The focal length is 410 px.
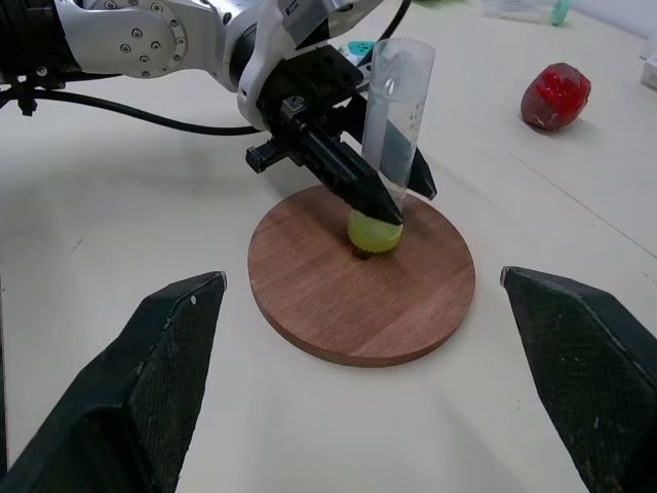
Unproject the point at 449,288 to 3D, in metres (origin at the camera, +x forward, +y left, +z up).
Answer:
(0.238, -0.073, -0.025)

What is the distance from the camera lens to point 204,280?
0.087 m

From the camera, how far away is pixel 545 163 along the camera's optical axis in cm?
35.3

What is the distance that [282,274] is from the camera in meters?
0.237

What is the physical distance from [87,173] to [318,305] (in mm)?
204

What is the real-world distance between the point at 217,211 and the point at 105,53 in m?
0.113

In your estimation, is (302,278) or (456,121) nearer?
(302,278)

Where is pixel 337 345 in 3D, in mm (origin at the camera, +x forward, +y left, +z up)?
(210, -7, -51)

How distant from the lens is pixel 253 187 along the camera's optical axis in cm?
30.0

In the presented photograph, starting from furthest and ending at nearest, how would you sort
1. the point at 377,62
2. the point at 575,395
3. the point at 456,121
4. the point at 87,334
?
the point at 456,121 > the point at 87,334 > the point at 377,62 > the point at 575,395

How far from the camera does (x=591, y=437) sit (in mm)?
68

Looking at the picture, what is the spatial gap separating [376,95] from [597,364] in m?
0.148

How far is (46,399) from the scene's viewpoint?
0.192m

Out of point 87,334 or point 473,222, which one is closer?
point 87,334

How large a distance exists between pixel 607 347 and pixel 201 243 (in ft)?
0.765

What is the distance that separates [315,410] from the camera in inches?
7.81

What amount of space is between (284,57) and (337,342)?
0.154m

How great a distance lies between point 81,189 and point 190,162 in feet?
0.254

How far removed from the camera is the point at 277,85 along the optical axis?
0.222m

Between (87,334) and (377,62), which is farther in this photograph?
(87,334)

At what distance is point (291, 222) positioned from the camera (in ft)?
0.864

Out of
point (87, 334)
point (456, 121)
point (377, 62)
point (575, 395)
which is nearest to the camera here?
point (575, 395)

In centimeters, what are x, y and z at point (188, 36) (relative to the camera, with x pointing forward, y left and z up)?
(24.5, 8.2, 12.7)
